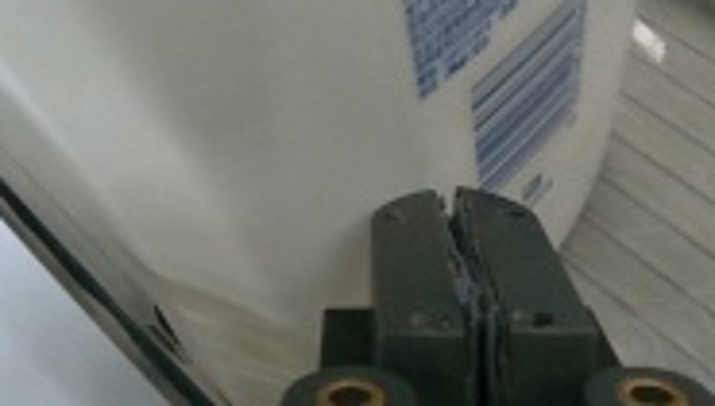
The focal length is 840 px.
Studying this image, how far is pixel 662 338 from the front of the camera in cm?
16.1

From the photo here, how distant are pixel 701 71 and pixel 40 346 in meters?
0.158

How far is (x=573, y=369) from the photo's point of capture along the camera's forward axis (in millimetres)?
78

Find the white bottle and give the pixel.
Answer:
(191,1)

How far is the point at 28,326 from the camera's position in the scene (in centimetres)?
18.2

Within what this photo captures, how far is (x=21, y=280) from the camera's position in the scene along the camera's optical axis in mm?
188

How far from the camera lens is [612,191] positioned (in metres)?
0.177

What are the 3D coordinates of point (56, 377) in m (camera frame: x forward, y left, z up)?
(0.175, 0.063, -0.036)

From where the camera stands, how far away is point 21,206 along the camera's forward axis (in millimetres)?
106

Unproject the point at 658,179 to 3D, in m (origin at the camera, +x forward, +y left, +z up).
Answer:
(0.177, -0.064, 0.005)

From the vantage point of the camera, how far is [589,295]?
0.547 feet

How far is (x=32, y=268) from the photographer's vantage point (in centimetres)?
18.9
